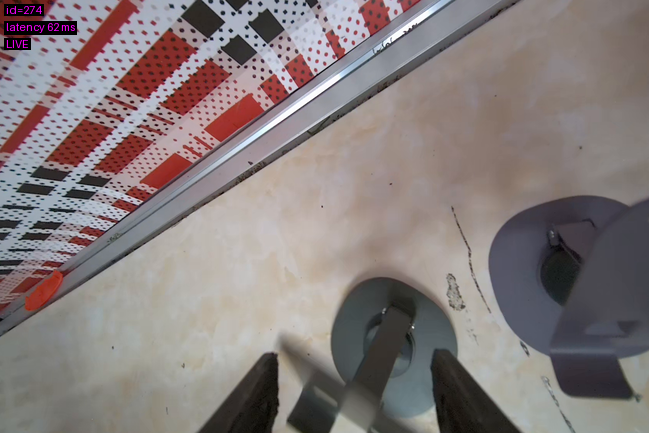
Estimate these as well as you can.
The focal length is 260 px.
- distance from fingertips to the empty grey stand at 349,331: 10.0 cm.
